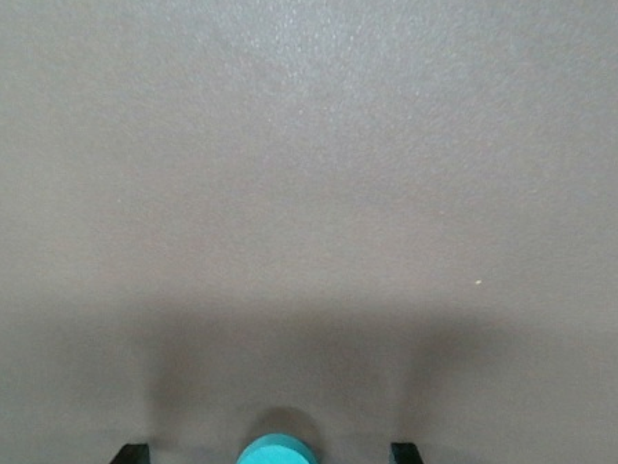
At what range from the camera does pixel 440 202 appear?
145mm

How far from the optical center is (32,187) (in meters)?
0.149

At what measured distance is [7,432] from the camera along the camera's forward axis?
156mm

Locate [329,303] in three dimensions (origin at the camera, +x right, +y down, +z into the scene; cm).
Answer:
(0.6, 2.0, 14.8)

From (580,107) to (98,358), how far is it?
0.149 metres

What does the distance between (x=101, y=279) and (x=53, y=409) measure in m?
0.043

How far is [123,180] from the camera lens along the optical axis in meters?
0.148

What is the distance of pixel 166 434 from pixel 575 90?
0.485 ft

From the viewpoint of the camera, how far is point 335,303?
0.487ft

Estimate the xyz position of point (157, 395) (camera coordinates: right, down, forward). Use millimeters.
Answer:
(-44, 48, 152)

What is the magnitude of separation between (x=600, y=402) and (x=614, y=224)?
0.164 feet

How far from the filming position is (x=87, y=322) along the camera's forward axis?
15.2 cm

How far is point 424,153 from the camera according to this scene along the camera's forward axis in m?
0.144

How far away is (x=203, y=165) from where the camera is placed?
0.481 ft

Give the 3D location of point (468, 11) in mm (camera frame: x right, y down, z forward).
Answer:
(41, -57, 141)

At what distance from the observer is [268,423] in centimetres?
15.2

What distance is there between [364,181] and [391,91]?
0.024 meters

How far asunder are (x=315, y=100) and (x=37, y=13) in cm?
7.8
